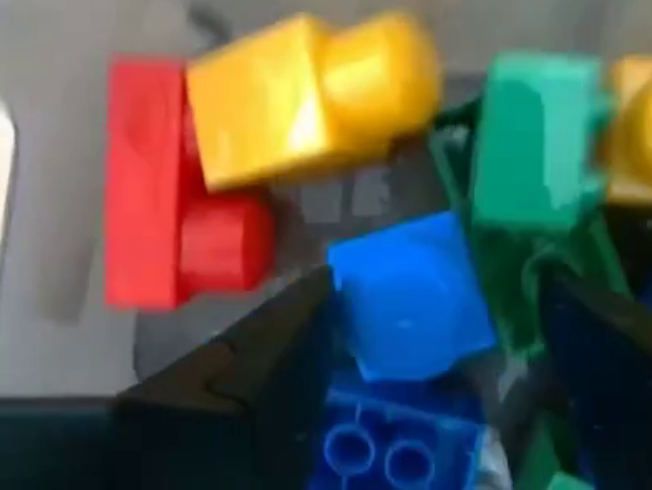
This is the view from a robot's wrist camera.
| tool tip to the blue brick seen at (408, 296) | 8 millimetres |
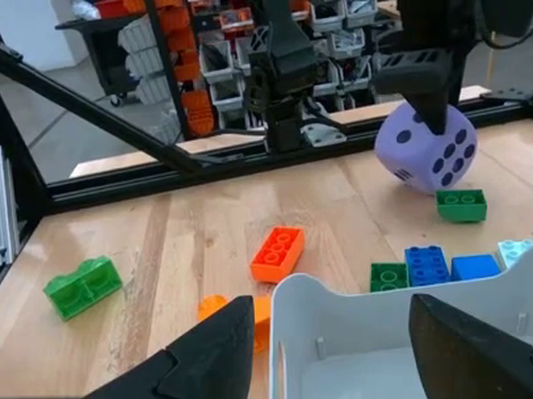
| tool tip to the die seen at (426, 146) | 355 millimetres |
